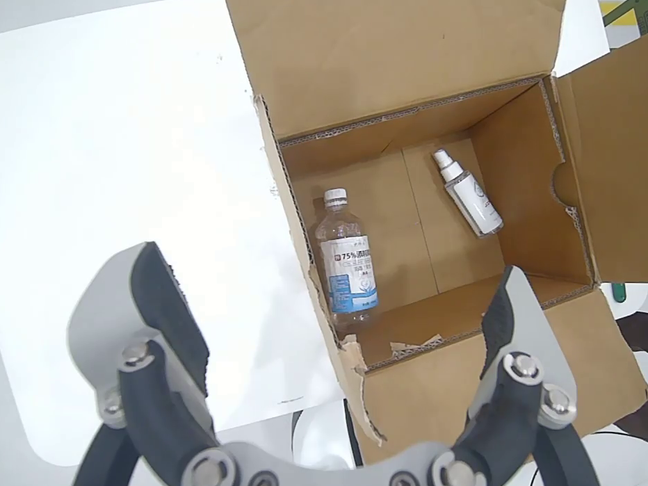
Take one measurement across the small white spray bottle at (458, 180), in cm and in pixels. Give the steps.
Physical span ≈ 14.1 cm
Edges: (438, 150), (493, 233)
Span in pixels = √((493 - 438)² + (233 - 150)²) = 100 px
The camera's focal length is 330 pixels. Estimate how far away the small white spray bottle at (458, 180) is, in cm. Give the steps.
Distance = focal length × physical span / span in pixels = 330 × 14.1 / 100 = 46.5 cm
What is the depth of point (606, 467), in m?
1.283
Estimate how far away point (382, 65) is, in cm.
28.8
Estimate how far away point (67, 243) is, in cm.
42.4
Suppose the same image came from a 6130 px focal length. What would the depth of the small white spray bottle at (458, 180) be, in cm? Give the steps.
Distance = focal length × physical span / span in pixels = 6130 × 14.1 / 100 = 864.3 cm
